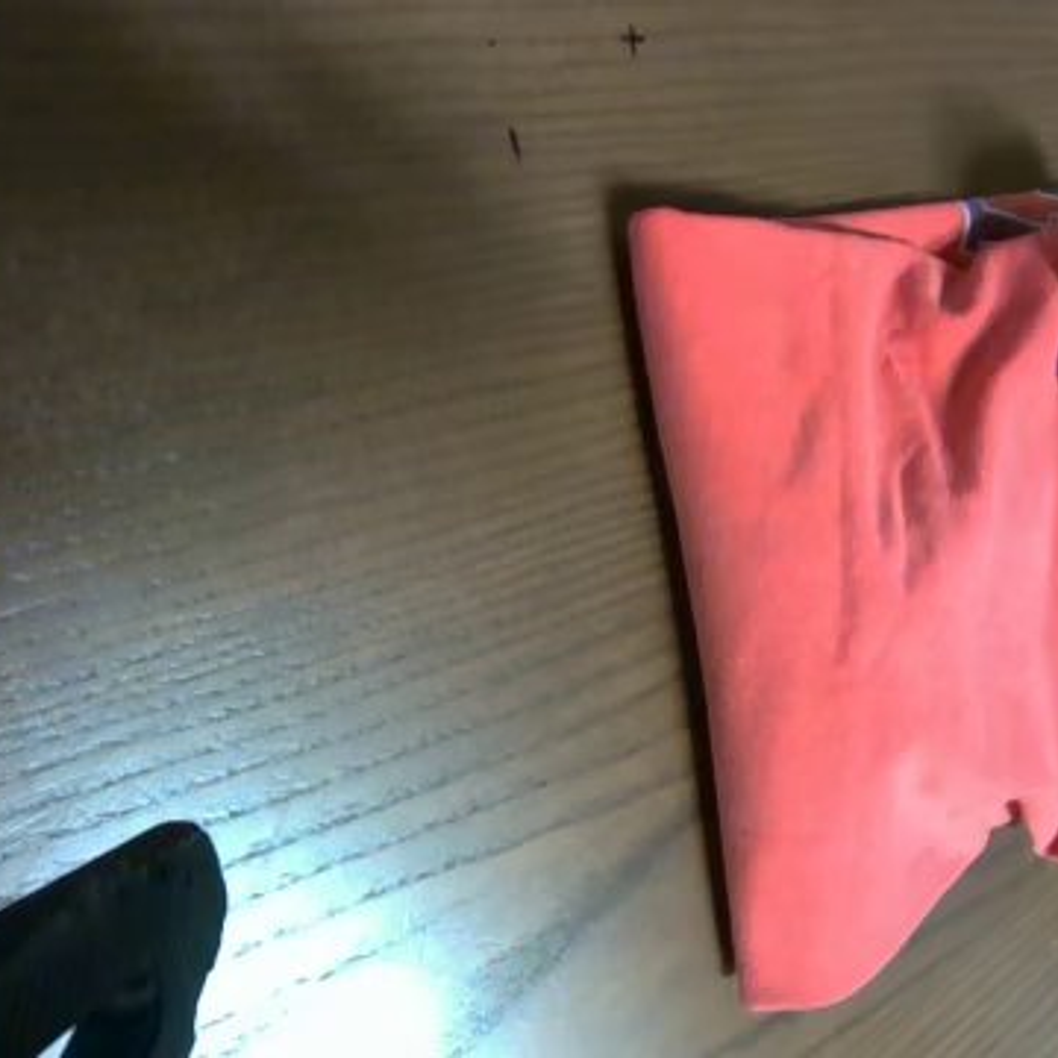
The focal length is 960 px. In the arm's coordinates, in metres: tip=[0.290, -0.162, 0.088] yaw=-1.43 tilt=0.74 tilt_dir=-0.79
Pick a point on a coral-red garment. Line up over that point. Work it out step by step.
Coral-red garment: pixel (1038, 409)
Where the gripper would land: (345, 691)
Gap right in the picture ~ 0.160 m
Gap up in the picture ~ 0.058 m
Picture right, in the arm's axes = (cos(yaw), sin(yaw)) = (cos(-1.43), sin(-1.43)) = (0.140, -0.990)
Picture up, in the arm's axes = (-sin(yaw), cos(yaw)) = (0.990, 0.140)
Move = gap right * picture right + gap up * picture up = 0.160 * (0.140, -0.990) + 0.058 * (0.990, 0.140) = (0.080, -0.150) m
Target = tip + move = (0.290, -0.162) + (0.080, -0.150) = (0.370, -0.312) m
Distance to move = sqrt(0.080**2 + (-0.150)**2) = 0.170 m
Lined up already (within 0.02 m)? 0.170 >= 0.02, so no
